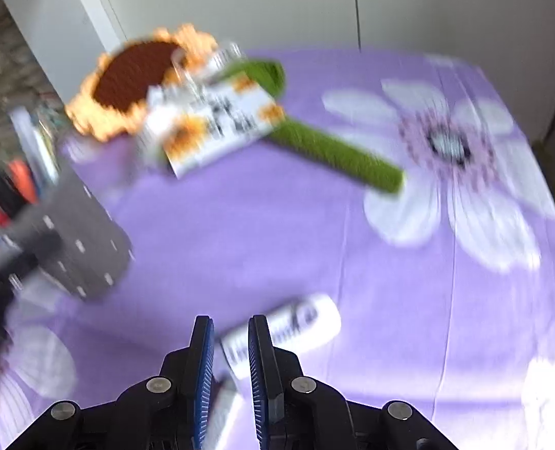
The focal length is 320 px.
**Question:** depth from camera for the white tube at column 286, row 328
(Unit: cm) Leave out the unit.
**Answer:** 16.7

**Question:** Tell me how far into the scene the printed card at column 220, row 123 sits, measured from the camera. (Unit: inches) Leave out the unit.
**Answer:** 10.5

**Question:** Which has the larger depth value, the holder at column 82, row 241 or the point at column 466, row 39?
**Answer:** point at column 466, row 39

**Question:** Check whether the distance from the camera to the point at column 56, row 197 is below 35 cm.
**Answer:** Yes

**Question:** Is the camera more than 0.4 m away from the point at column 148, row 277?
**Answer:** No

